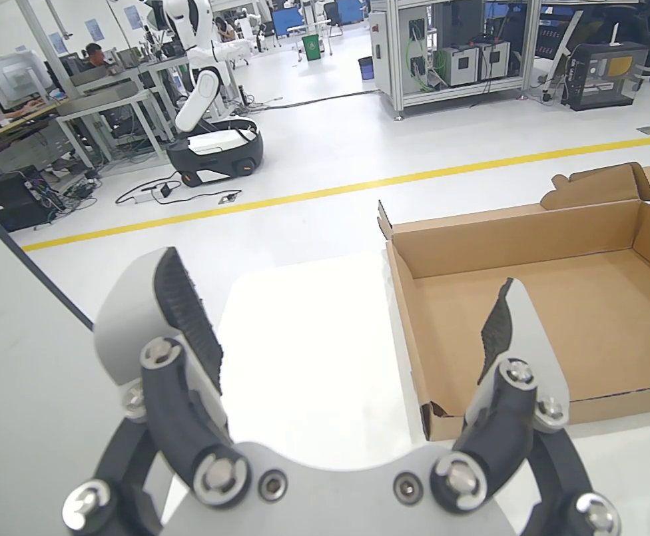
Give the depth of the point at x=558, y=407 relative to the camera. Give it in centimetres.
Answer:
7.6 centimetres
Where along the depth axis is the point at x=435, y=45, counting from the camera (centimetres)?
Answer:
278.0 centimetres
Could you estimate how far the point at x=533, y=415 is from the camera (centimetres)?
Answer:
7.3 centimetres
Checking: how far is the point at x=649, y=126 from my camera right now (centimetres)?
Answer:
194.4 centimetres
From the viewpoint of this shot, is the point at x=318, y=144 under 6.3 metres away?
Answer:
Yes
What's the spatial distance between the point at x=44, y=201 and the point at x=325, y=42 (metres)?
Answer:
5.337 metres
